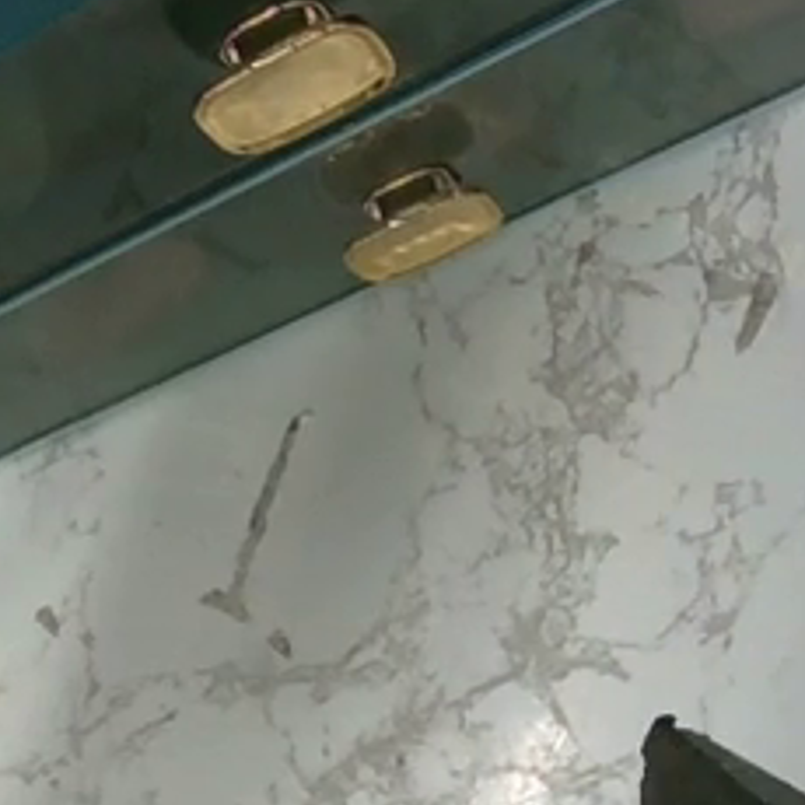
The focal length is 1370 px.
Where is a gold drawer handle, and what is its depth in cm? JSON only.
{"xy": [299, 61], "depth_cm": 26.1}
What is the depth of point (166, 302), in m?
0.37
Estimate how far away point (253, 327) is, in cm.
39.9
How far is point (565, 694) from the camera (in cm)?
35.3
